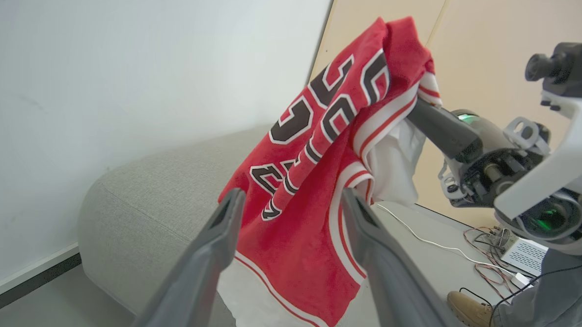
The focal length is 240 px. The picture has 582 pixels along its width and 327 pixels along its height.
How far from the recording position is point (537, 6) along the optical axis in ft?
3.578

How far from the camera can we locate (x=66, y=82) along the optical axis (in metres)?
0.444

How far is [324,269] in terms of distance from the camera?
22.7 cm

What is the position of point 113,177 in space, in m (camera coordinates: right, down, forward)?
(-0.346, 0.026, 0.452)

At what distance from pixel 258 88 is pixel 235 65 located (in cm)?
23.4

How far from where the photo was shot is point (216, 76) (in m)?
0.831

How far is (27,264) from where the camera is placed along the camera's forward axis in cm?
47.8

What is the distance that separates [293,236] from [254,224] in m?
0.040

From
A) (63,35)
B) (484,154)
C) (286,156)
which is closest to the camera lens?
(484,154)

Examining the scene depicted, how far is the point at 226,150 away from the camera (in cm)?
62.6

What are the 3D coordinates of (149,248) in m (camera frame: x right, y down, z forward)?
(-0.234, 0.140, 0.380)

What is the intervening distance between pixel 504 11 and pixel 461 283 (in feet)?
4.232

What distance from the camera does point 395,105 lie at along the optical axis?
0.170 metres

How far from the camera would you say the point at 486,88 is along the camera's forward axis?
1.262 metres

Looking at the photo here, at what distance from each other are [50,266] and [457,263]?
1.486m

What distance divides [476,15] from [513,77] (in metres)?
0.362

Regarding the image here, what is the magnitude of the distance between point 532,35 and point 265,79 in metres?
1.297

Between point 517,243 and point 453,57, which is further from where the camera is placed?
point 453,57

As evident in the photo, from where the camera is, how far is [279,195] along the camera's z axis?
0.196m

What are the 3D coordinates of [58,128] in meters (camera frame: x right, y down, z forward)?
(-0.466, -0.071, 0.458)

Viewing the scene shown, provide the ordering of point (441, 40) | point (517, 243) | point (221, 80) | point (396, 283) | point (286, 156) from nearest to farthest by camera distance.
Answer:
point (396, 283)
point (286, 156)
point (221, 80)
point (517, 243)
point (441, 40)

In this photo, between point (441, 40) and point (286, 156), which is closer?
point (286, 156)

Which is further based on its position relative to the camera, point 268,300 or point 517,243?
point 517,243
